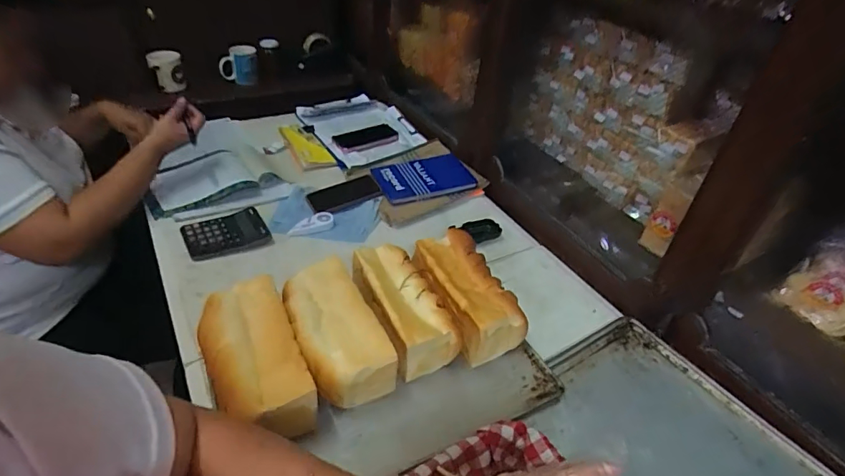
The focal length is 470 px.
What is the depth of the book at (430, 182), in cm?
108.0
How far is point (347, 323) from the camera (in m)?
0.625
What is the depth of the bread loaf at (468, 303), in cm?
77.7
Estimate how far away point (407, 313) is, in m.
0.694
